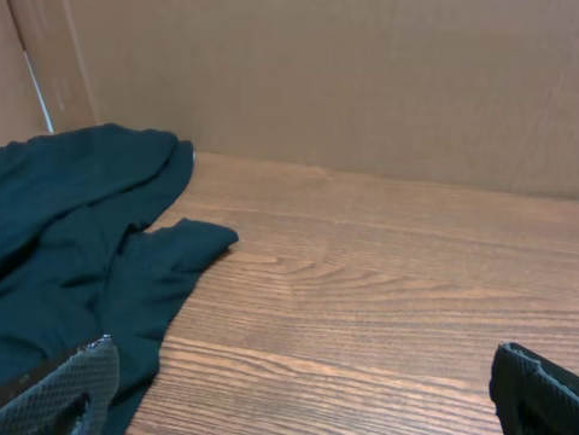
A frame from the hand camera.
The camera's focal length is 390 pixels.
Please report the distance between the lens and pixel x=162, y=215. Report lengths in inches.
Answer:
roughly 18.3 inches
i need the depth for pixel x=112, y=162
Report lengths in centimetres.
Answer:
roughly 52.5 centimetres
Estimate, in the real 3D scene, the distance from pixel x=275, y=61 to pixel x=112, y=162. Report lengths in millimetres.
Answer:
roughly 257 millimetres
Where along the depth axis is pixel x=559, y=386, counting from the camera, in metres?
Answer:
roughly 0.069 metres
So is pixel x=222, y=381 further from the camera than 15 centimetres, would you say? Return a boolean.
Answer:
true
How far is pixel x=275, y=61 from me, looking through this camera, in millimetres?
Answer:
roughly 539 millimetres
